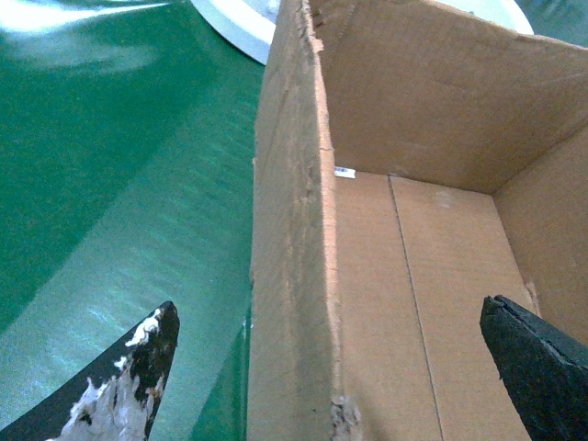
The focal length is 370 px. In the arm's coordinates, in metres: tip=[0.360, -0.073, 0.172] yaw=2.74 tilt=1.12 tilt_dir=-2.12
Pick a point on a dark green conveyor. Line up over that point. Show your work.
Dark green conveyor: pixel (111, 184)
Spot straight below the gripper: (312, 334)
Gap right in the image ≈ -0.133 m
Gap up in the image ≈ 0.190 m
Image right, in the arm's axes = (cos(yaw), sin(yaw)) = (cos(2.74), sin(2.74)) = (-0.920, 0.391)
Image up, in the arm's axes = (-sin(yaw), cos(yaw)) = (-0.391, -0.920)
Move = gap right * image right + gap up * image up = -0.133 * (-0.920, 0.391) + 0.190 * (-0.391, -0.920) = (0.048, -0.227) m
Target = tip + move = (0.360, -0.073) + (0.048, -0.227) = (0.408, -0.300) m
Distance to move = sqrt(0.048^2 + (-0.227)^2) = 0.232 m
Lined up before the move (within 0.02 m)? 0.232 >= 0.02, so no
